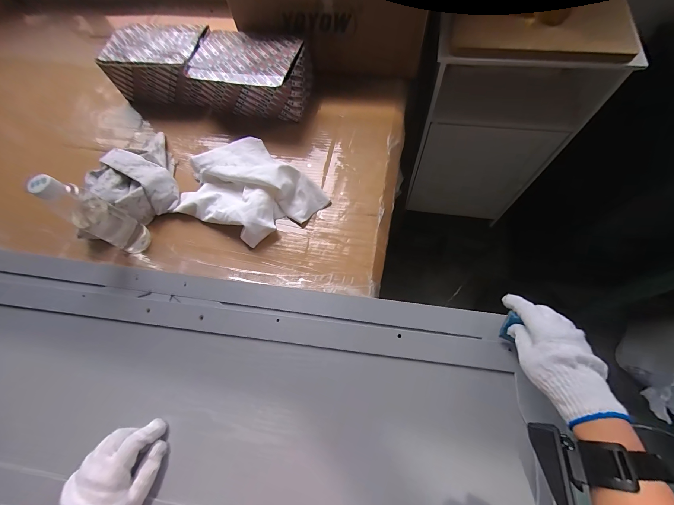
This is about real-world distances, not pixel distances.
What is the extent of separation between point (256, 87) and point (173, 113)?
11.66 inches

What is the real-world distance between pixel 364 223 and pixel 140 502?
0.52 metres

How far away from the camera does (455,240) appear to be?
1.30 m

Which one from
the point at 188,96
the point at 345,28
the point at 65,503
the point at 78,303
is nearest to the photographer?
the point at 65,503

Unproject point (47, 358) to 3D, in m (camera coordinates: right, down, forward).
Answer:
(-0.616, 0.226, 0.605)

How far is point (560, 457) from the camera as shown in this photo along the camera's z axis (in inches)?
11.33

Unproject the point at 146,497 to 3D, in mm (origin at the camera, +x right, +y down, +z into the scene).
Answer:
(-251, 323, 375)

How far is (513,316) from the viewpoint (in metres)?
0.39

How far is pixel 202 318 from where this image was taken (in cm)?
46.9

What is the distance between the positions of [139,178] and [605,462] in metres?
0.77

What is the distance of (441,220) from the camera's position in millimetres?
1296

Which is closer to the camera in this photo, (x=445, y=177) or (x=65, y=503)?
(x=65, y=503)

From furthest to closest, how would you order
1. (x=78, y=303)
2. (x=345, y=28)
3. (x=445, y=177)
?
(x=445, y=177), (x=345, y=28), (x=78, y=303)

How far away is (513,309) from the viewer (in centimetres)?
38.6

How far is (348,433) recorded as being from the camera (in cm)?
42.3

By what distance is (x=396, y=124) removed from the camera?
64.8cm

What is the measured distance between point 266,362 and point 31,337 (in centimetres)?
51.1

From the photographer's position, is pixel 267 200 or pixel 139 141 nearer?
pixel 267 200

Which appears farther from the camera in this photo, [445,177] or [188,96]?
[445,177]

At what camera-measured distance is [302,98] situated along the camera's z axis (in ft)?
2.13

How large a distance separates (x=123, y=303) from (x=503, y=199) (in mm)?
1241

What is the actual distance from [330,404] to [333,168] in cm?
45.2

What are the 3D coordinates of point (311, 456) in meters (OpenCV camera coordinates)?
(-0.036, 0.291, 0.404)
